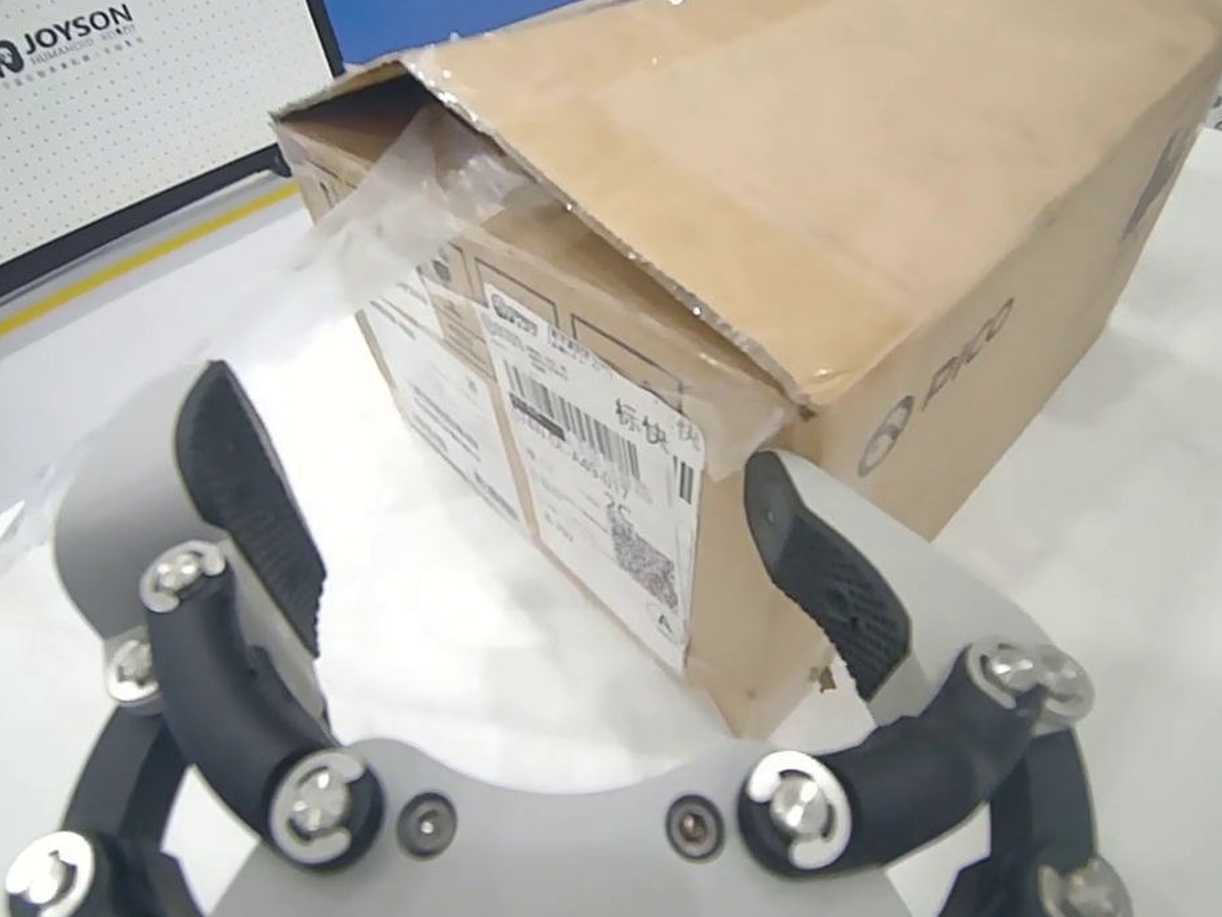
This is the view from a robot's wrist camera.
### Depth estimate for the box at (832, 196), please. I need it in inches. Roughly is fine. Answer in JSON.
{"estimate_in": 5}

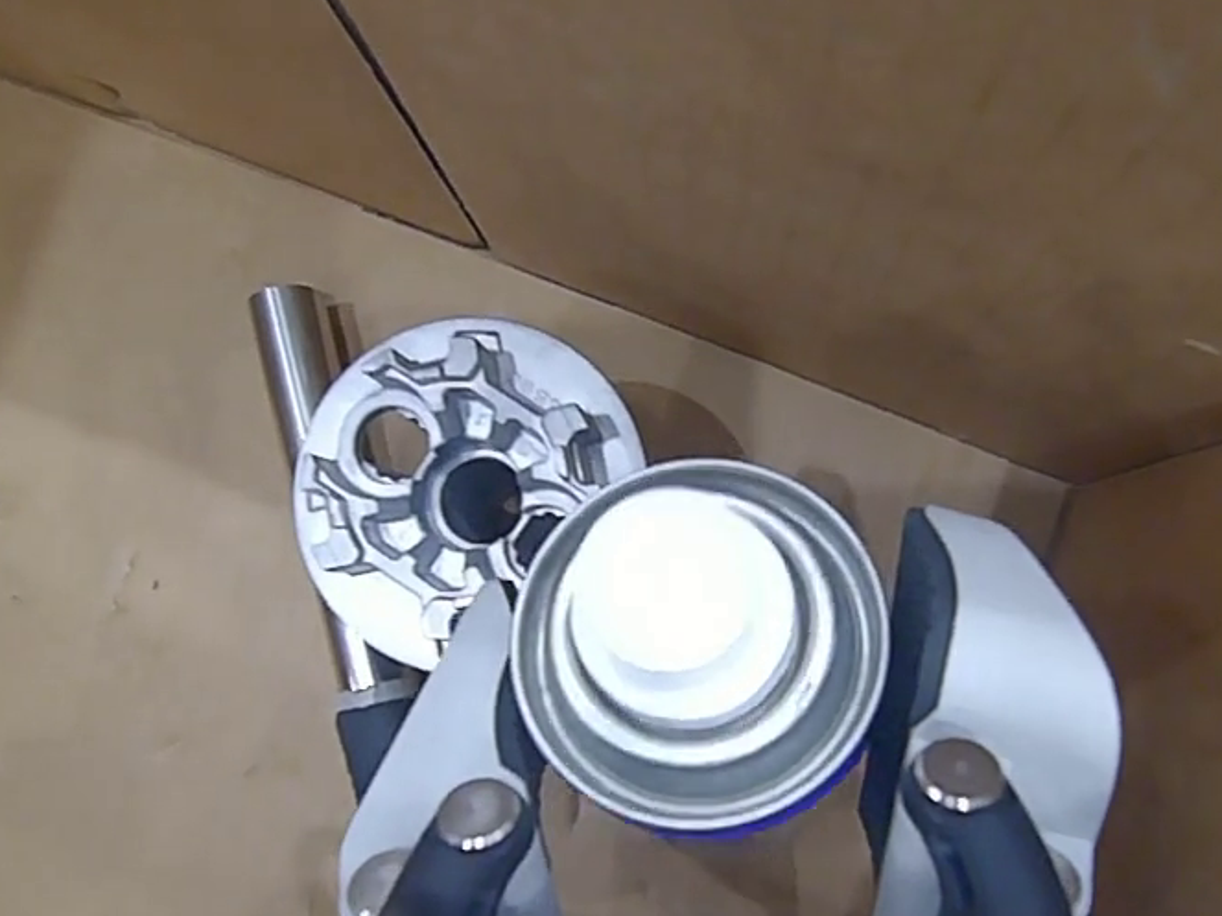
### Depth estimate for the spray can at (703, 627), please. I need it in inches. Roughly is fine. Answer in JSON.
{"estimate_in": 4}

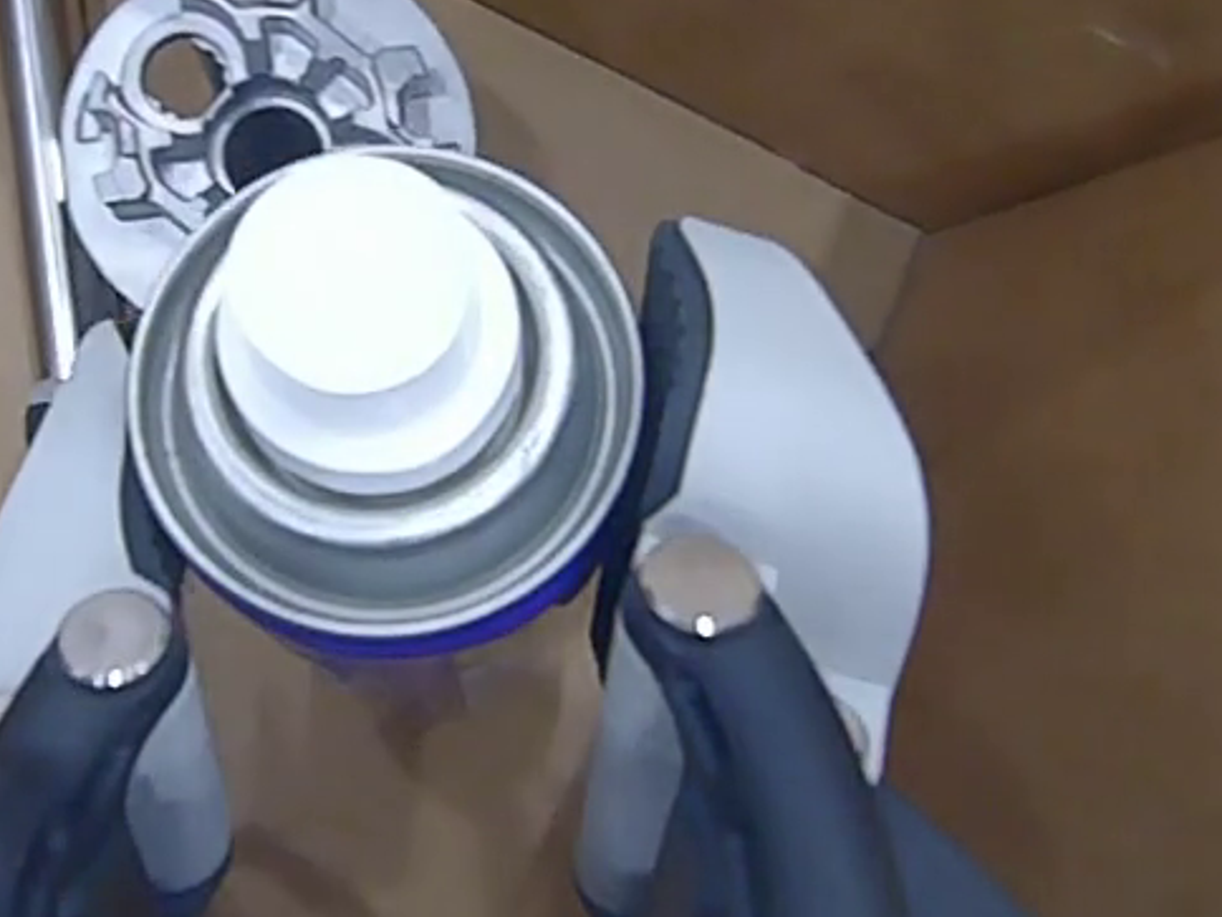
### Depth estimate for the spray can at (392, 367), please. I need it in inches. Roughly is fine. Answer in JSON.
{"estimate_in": 3}

